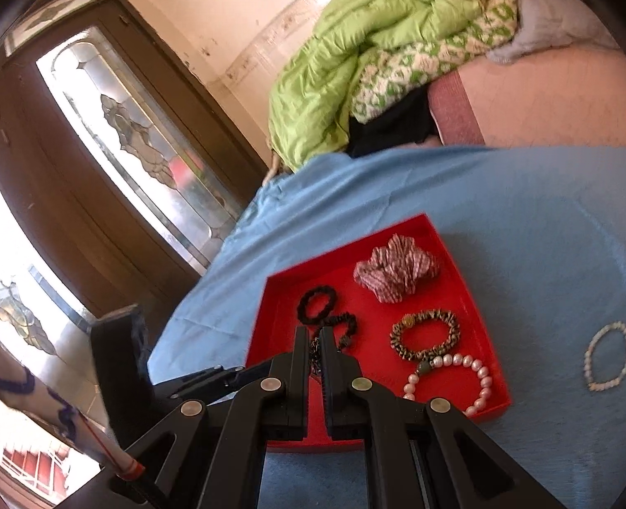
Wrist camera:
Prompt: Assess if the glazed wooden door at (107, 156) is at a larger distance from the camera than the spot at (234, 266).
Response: Yes

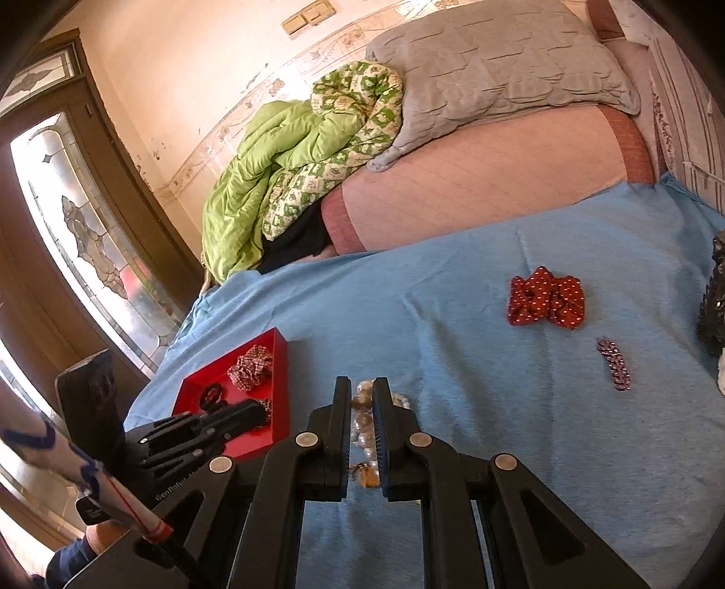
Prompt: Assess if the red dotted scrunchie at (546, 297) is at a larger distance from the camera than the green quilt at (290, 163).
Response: No

